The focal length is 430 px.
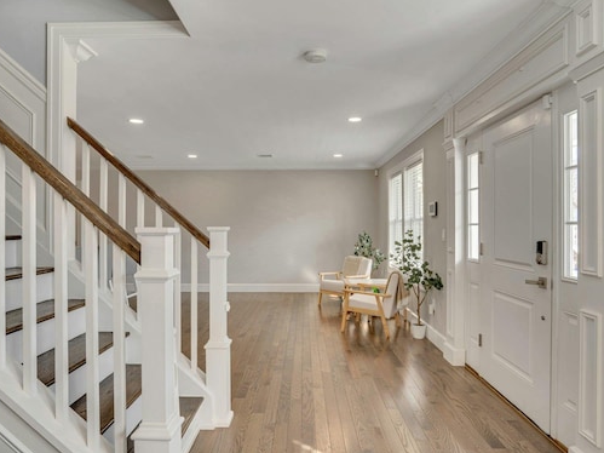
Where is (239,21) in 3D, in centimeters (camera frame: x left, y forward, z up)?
(37, 249, 119)

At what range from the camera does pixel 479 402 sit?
114 inches

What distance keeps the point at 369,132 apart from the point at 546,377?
352cm

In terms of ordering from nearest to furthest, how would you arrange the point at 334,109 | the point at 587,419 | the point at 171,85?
the point at 587,419
the point at 171,85
the point at 334,109

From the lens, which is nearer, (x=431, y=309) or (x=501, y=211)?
(x=501, y=211)

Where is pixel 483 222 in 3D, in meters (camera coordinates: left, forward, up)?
(-1.40, 3.31, 0.03)

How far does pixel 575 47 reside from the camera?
2.08 metres

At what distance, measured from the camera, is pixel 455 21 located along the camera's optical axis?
248cm

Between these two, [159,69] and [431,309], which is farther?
[431,309]

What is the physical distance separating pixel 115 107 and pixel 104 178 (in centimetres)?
195

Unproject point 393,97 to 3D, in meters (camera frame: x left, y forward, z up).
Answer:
(-0.83, 3.90, 1.16)

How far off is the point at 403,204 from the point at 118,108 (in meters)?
3.84

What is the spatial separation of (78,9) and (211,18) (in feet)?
2.97

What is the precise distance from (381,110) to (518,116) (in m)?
1.71

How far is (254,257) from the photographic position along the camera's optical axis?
809 centimetres

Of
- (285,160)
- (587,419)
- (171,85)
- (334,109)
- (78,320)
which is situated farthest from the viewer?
(285,160)

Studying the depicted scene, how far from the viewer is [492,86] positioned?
3.05 metres

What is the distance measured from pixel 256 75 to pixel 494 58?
171cm

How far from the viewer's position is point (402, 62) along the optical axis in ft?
10.1

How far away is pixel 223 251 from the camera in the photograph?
8.43ft

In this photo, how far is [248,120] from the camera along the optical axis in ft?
15.5

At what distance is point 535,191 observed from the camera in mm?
2587
